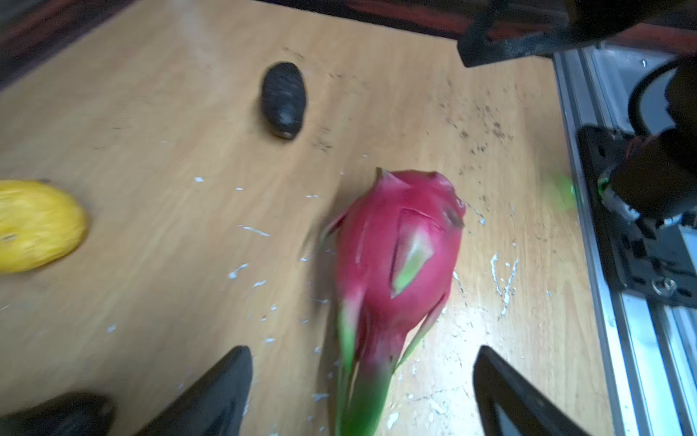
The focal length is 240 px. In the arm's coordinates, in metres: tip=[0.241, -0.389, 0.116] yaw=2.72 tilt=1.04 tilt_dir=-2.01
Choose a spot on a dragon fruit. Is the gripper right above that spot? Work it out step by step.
Dragon fruit: pixel (400, 249)
Where the gripper would land: (352, 367)
Offset right in the picture ≈ 0.029 m
Offset up in the picture ≈ 0.056 m
Picture right, in the arm's axes = (cos(yaw), sin(yaw)) = (cos(2.72), sin(2.72)) = (-0.912, 0.409)
Picture up, in the arm's axes = (-sin(yaw), cos(yaw)) = (-0.409, -0.912)
Move = offset right * picture right + offset up * picture up = 0.029 * (-0.912, 0.409) + 0.056 * (-0.409, -0.912) = (-0.049, -0.039) m
Goal = tip + move = (0.241, -0.389) + (-0.049, -0.039) = (0.192, -0.428) m
Length of the move = sqrt((-0.049)^2 + (-0.039)^2) = 0.063 m
Lined up (within 0.02 m)? 0.063 >= 0.02, so no
